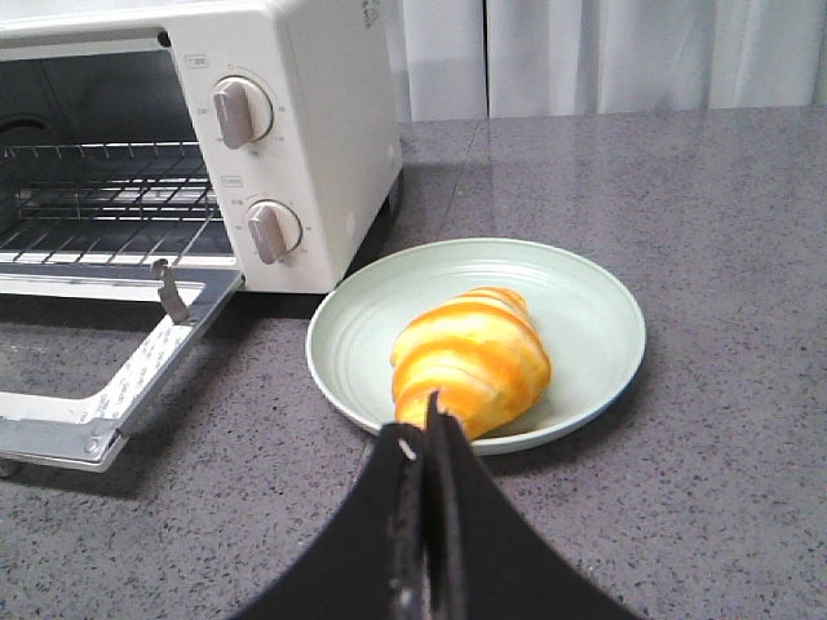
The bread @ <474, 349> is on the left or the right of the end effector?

Right for the bread @ <474, 349>.

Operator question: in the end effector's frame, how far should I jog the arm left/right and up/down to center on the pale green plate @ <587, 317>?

The gripper should go 10.6 cm to the right and 8.1 cm down.

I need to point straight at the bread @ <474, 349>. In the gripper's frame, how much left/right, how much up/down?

The in-plane displacement from the gripper axis to the bread @ <474, 349> amounts to 2.7 cm to the right and 5.9 cm down.

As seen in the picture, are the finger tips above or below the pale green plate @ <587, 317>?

In the picture, the finger tips are below the pale green plate @ <587, 317>.

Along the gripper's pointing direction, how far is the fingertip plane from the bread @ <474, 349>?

Around 17.6 cm to go.

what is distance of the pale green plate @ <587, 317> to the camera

It's about 39.7 cm away.

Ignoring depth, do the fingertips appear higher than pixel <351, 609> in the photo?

Yes.

